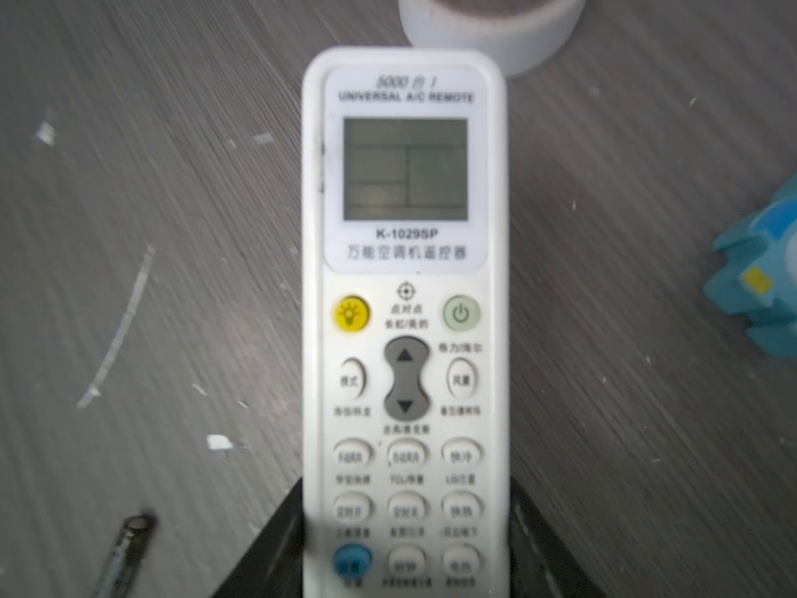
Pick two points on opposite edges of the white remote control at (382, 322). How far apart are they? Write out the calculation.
Real size ≈ 4.8 cm
Edge pixels: (303, 323), (508, 322)
Size in the image = sqrt((508 - 303)^2 + (323 - 322)^2) = 205 px
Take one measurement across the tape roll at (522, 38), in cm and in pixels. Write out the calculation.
Real size ≈ 7.4 cm
Edge pixels: (408, 38), (567, 38)
Size in the image = 567 - 408 = 159 px
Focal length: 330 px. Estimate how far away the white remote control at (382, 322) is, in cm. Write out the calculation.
Distance from the camera = focal length * real size / size in the image = 330 * 4.8 / 205 = 7.7 cm
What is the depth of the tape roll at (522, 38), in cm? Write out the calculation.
Distance from the camera = focal length * real size / size in the image = 330 * 7.4 / 159 = 15.4 cm
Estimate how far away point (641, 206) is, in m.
0.147
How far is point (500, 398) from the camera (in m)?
0.078
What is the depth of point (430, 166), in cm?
7.8
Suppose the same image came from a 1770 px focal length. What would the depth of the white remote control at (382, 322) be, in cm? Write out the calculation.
Distance from the camera = focal length * real size / size in the image = 1770 * 4.8 / 205 = 41.4 cm
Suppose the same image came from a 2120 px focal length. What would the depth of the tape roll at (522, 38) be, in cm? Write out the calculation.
Distance from the camera = focal length * real size / size in the image = 2120 * 7.4 / 159 = 98.7 cm
